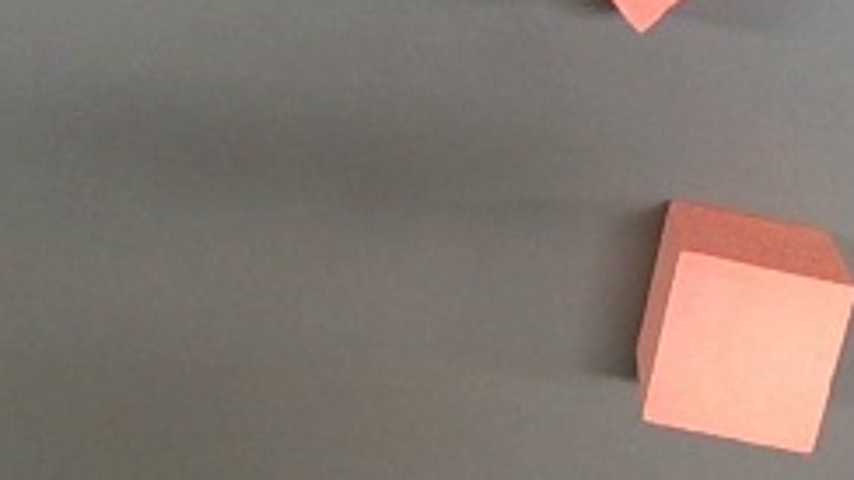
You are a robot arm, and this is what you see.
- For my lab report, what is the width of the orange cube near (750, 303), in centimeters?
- Approximately 6.4 cm
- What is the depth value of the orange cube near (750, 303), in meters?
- Approximately 0.445 m
